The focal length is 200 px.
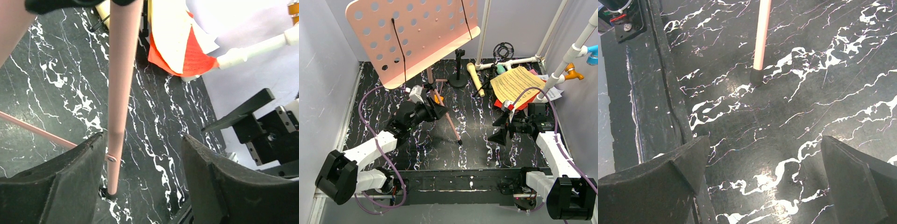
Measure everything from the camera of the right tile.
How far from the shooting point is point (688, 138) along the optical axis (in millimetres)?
332

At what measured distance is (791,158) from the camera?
0.866ft

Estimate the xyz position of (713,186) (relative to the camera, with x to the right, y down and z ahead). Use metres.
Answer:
(-0.048, 0.105, 0.290)

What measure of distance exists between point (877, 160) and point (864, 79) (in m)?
0.209

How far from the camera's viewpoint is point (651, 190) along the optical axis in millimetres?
79

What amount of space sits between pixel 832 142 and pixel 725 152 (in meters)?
0.202

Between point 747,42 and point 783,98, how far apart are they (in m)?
0.123

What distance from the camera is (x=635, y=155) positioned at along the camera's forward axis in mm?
351

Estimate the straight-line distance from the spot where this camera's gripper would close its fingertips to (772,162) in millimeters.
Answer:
133

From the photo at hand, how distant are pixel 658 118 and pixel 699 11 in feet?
0.728

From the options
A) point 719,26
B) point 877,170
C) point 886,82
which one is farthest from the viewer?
point 719,26

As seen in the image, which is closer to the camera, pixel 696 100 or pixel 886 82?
pixel 886 82

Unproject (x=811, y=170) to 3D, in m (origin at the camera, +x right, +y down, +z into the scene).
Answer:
(0.082, 0.075, 0.250)

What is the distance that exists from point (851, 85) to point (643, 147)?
342 mm

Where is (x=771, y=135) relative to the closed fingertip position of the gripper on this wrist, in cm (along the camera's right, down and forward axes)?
(2.1, 1.3, 13.4)

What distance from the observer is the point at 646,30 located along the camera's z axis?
449 millimetres

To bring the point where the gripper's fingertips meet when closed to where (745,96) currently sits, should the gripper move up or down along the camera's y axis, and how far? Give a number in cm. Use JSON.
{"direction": "up", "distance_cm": 4.4}

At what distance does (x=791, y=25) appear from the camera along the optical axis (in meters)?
0.327

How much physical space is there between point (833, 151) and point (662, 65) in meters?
0.373

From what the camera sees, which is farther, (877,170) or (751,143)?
(751,143)

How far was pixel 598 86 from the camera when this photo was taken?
0.437m

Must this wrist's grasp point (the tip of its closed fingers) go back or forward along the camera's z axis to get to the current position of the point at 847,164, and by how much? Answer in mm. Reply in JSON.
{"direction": "back", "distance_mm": 53}

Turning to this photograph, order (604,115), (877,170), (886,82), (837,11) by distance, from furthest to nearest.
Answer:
(604,115) > (837,11) > (886,82) > (877,170)

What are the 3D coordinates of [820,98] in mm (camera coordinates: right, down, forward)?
(102, -19, 275)

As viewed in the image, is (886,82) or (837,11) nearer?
(886,82)

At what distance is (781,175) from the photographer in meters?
0.261

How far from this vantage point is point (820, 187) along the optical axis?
0.241 m
